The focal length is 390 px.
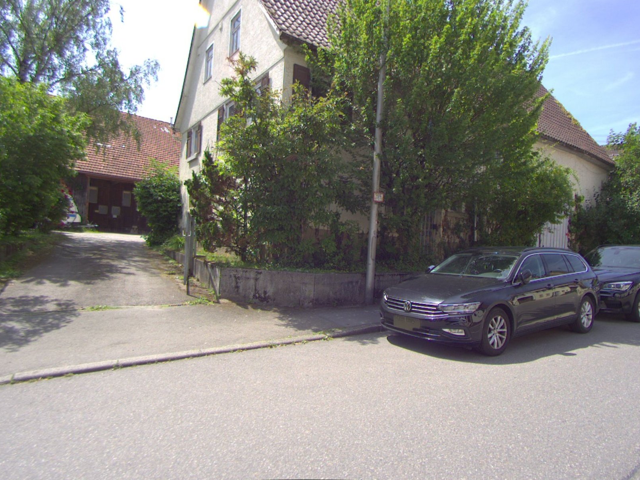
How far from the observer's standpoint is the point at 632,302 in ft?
26.6

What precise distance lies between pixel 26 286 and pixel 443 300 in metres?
7.83

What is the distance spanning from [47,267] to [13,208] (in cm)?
223

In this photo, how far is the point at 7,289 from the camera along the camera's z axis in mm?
7421

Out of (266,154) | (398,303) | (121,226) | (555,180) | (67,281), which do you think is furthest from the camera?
(121,226)

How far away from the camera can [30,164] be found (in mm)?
10593

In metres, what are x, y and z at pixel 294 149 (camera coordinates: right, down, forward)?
(-0.52, -1.74, 7.88)

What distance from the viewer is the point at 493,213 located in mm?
11960

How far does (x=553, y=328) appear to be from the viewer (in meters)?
7.18

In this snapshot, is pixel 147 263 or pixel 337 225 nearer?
pixel 337 225

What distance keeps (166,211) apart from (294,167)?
32.5 feet

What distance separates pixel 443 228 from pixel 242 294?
24.5 feet

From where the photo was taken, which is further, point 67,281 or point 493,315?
point 67,281

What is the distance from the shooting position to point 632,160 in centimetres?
1868

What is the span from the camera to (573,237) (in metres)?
18.4

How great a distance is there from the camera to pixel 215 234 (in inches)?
323

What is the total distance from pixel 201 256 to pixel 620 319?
31.5 ft

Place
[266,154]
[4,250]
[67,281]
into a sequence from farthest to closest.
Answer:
[4,250], [67,281], [266,154]

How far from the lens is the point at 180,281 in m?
9.23

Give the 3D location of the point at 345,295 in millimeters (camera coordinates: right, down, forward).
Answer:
(531, 1134, 8361)

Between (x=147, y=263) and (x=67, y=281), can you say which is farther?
(x=147, y=263)

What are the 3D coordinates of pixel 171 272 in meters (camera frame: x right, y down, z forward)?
(-3.95, 0.82, 10.32)

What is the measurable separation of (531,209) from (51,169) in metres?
13.7
